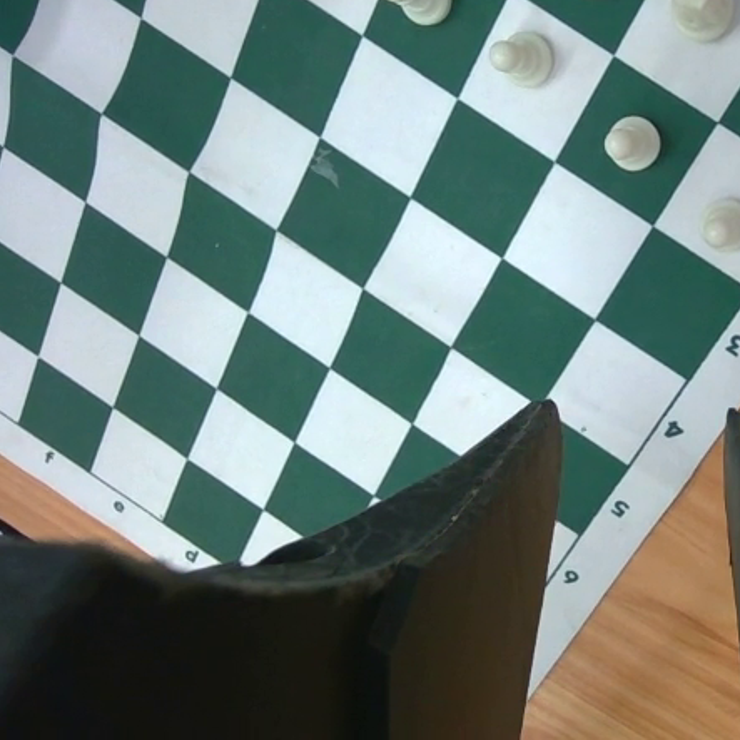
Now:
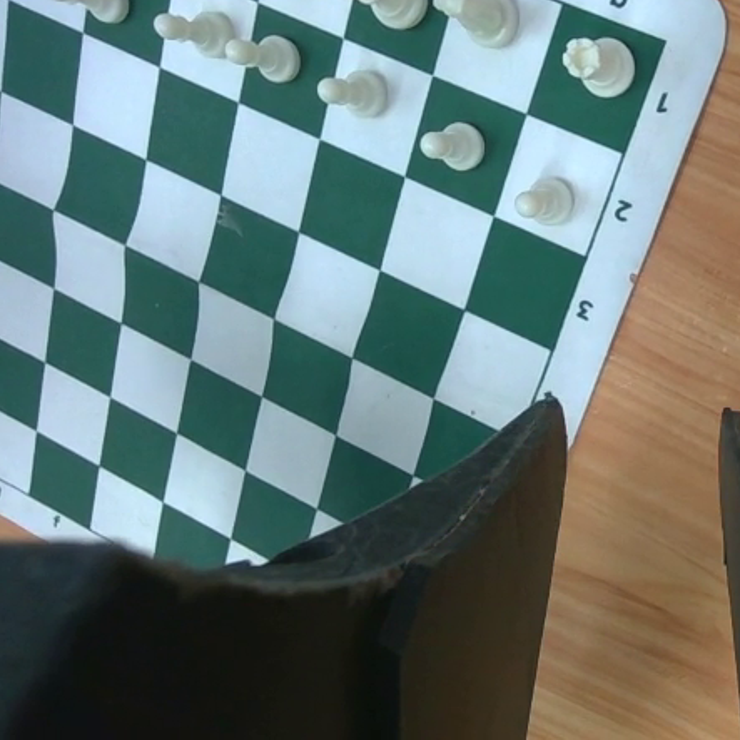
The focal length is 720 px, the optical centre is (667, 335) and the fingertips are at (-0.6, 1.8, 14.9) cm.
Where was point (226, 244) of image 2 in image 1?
[316, 194]
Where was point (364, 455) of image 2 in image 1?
[444, 450]
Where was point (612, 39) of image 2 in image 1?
out of view
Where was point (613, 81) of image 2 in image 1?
out of view
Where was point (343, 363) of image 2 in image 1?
[437, 350]
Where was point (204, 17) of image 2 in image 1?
out of view
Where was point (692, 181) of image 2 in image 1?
out of view
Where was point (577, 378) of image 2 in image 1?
[709, 413]
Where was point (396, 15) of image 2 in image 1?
out of view
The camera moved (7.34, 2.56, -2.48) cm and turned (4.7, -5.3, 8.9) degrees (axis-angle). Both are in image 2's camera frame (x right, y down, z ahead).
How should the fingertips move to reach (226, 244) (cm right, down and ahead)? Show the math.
Match in image 1: (316, 194)
Lens distortion: small
With the camera's turn undone = (316, 194) rotated by (-4.7, 5.3, -8.9) degrees = (386, 307)
Disparity in x = 386 - 226 = 160 px
Pixels from centre = 386 - 667 = -281 px
Depth = (focal length * move right - pixels from centre * move ahead) / disparity = (720 * 7.34 - (-281) * (-2.48)) / 160 = (5284.8 - 696.88) / 160 = 4587.92 / 160 = 28.7 cm
Right of the camera ~ -17.8 cm
Down from the camera ~ -3.6 cm
Offset = (right, down, depth) - fingertips = (-17.8, -3.6, 28.7) - (-0.6, 1.8, 14.9) = (-17.2, -5.4, 13.8) cm
Is that point where the fingertips would close? no
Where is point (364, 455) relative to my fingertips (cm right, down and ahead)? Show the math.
Match in image 1: (444, 450)
Lens distortion: small
With the camera's turn undone = (444, 450) rotated by (-4.7, 5.3, -8.9) degrees = (536, 536)
Disparity in x = 536 - 364 = 172 px
Pixels from centre = 536 - 667 = -131 px
Depth = (focal length * move right - pixels from centre * move ahead) / disparity = (720 * 7.34 - (-131) * (-2.48)) / 172 = (5284.8 - 324.88) / 172 = 4959.92 / 172 = 28.8 cm
Right of the camera = (x - centre x) * depth / focal length = (364 - 667) * 28.8 / 720 = -12.1 cm
Down from the camera = (y - centre y) * depth / focal length = (455 - 335) * 28.8 / 720 = 4.8 cm
Offset = (right, down, depth) - fingertips = (-12.1, 4.8, 28.8) - (-0.6, 1.8, 14.9) = (-11.5, 3.0, 13.9) cm
Is that point where the fingertips would close? no
